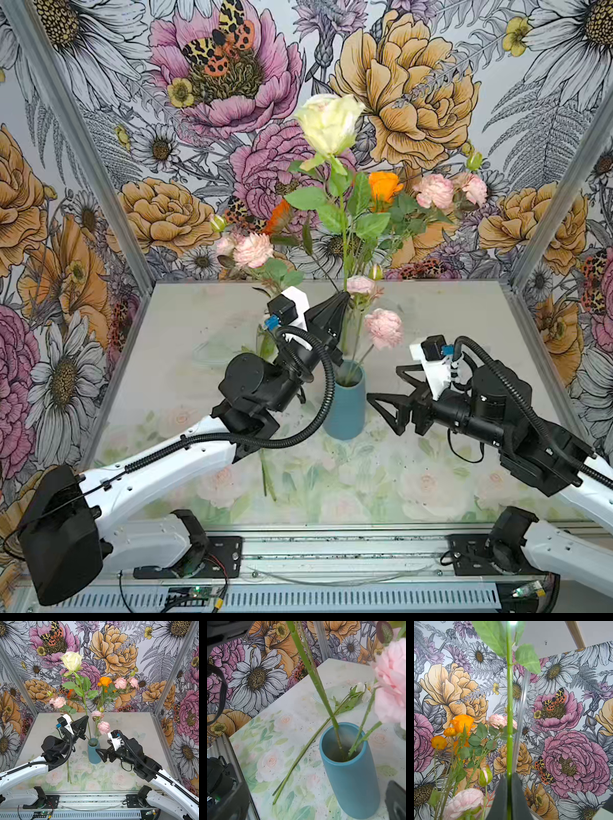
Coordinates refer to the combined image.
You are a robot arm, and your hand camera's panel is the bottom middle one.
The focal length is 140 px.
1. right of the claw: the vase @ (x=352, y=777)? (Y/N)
Y
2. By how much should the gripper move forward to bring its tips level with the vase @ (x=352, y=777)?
About 7.3cm, forward only.
